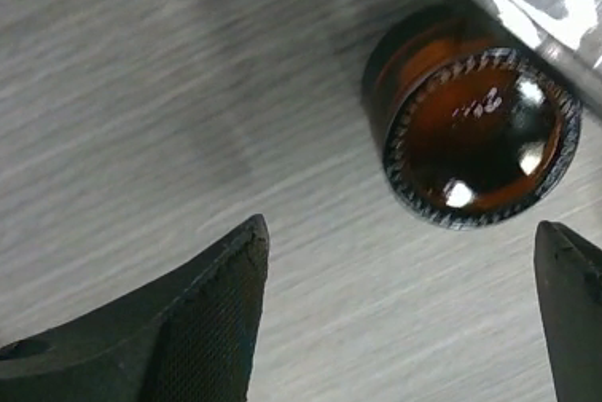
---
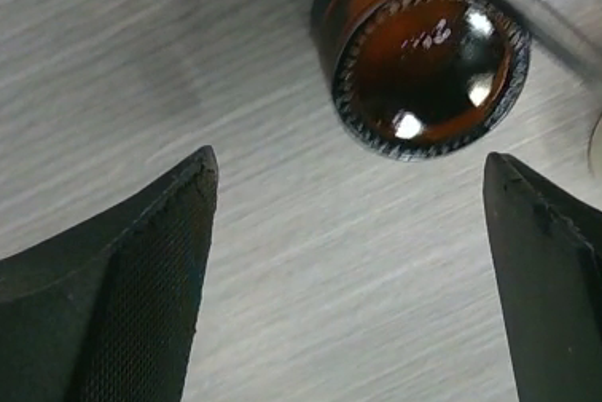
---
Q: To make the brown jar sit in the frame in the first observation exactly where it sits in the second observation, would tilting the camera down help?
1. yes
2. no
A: 1
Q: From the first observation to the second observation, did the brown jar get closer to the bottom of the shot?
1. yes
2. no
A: 2
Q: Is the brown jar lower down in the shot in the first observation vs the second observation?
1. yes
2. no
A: 1
